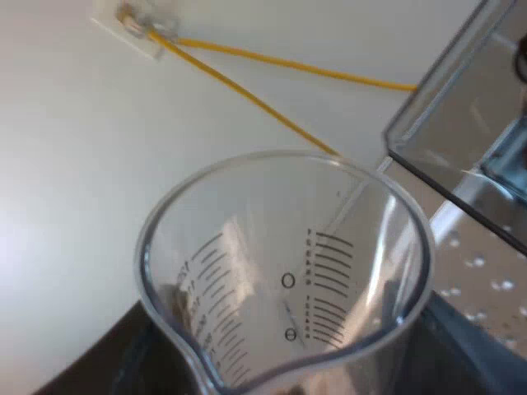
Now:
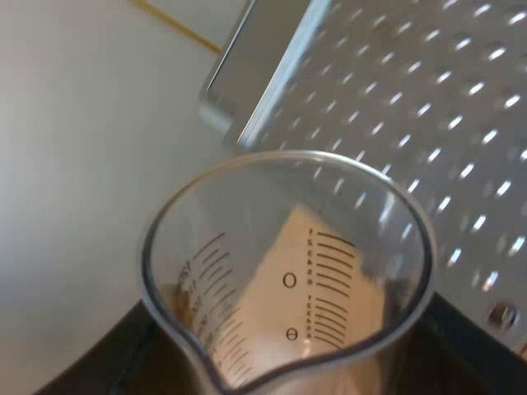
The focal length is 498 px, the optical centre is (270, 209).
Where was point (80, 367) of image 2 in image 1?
on the gripper
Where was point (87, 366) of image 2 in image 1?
on the gripper
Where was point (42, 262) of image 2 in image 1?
hidden
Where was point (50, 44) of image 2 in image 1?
[186, 143]
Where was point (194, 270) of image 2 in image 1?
moved
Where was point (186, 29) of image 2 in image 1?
[314, 139]
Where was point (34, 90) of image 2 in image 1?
[164, 182]
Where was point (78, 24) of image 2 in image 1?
[214, 127]
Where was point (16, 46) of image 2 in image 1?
[156, 142]
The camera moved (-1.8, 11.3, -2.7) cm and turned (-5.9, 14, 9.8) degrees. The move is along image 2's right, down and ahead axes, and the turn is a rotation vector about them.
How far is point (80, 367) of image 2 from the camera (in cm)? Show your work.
Match in image 1: it moves with the camera, so can't triangulate
Depth by eye: about 8.2 cm
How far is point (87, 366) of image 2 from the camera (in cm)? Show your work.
Match in image 1: it moves with the camera, so can't triangulate
Depth by eye: about 8.2 cm
